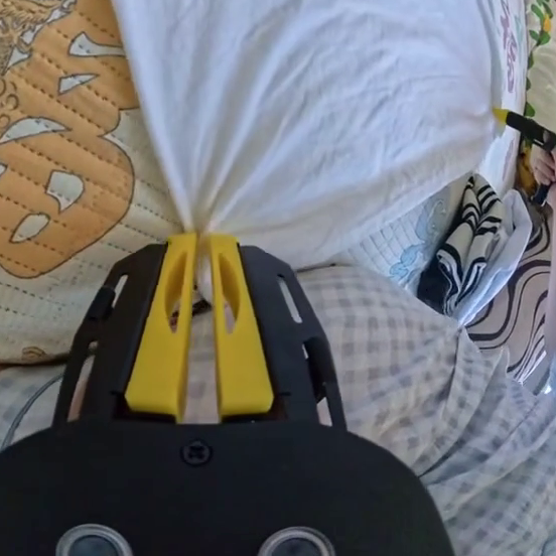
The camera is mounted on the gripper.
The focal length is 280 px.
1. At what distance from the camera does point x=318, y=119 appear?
6.8 inches
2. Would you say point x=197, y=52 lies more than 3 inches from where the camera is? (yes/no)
Yes
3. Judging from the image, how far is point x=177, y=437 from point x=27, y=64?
6.0 inches
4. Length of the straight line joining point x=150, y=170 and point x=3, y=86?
3.4 inches
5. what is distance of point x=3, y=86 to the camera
2.4 inches
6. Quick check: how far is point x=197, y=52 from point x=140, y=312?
5.0 inches
